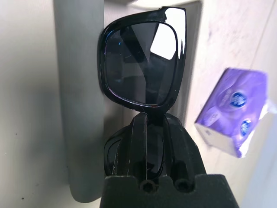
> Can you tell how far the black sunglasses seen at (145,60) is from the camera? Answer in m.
The camera is 0.109 meters from the black sunglasses seen at (145,60).
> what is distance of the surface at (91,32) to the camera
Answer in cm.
Around 10.2 centimeters.
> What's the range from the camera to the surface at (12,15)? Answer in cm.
9.2 centimeters.
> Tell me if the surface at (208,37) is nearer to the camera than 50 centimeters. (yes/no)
Yes
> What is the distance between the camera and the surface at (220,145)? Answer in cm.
The camera is 29.2 centimeters from the surface at (220,145).
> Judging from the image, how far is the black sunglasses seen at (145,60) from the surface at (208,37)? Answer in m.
Around 0.170 meters, point to point.
